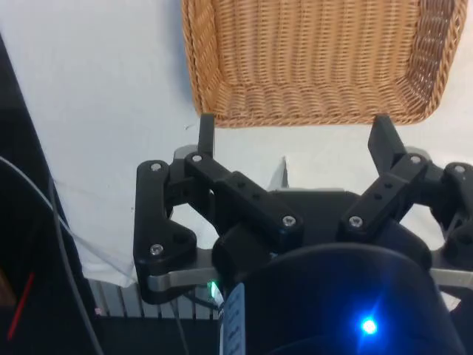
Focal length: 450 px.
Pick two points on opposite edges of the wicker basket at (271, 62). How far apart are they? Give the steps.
Real size: about 29.9 cm
Edge pixels: (188, 63), (451, 63)
Size in the image = 451 - 188 = 263 px
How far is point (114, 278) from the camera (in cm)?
95.8
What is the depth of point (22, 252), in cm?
111.1
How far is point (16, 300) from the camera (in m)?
1.157
